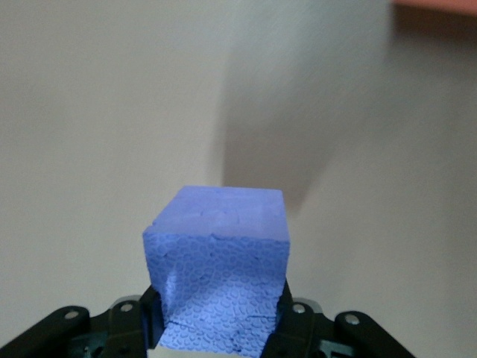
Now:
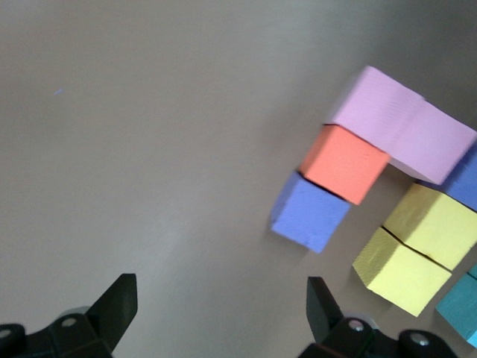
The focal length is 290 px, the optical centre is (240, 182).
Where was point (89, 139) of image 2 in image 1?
[36, 82]
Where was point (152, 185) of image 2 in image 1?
[149, 121]
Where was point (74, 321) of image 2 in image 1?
on the gripper
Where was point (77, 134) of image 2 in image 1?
[17, 81]
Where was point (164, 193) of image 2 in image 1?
[171, 128]
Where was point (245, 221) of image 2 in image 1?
[314, 130]
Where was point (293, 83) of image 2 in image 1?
out of view
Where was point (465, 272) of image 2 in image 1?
out of view
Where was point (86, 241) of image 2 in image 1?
[84, 241]
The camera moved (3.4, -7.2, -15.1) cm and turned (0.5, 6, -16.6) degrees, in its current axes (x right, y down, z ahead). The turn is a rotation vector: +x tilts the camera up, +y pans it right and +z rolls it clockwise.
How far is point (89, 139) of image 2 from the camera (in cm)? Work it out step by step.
In image 1: (36, 82)
Lens distortion: small
Without the rotation = (36, 82) rotated by (-0.5, -6, 16.6) degrees = (29, 14)
Parallax in y = 14 - 139 = -125 px
Pixels from centre = 14 - 182 = -168 px
Depth = (focal length × move down - pixels from centre × move ahead) / parallax = (290 × (-7.2) - (-168) × (-15.1)) / (-125) = (-2088 - 2536.8) / (-125) = -4624.8 / (-125) = 37.0 cm
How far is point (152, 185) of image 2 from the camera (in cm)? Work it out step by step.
In image 1: (149, 121)
Lens distortion: small
Without the rotation = (149, 121) rotated by (-0.5, -6, 16.6) degrees = (137, 93)
Parallax in y = 93 - 185 = -92 px
Pixels from centre = 93 - 182 = -89 px
Depth = (focal length × move down - pixels from centre × move ahead) / parallax = (290 × (-7.2) - (-89) × (-15.1)) / (-92) = (-2088 - 1343.9) / (-92) = -3431.9 / (-92) = 37.3 cm
